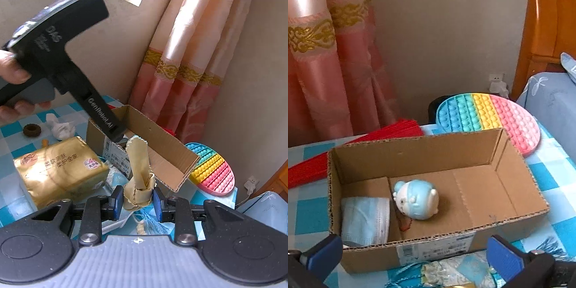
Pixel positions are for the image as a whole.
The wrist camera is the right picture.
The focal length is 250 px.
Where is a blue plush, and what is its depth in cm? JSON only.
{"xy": [416, 199], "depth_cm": 26.9}
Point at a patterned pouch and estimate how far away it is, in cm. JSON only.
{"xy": [458, 273], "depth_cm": 23.7}
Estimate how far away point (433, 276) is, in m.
0.236
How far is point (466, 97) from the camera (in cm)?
48.3
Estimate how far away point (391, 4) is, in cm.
78.3
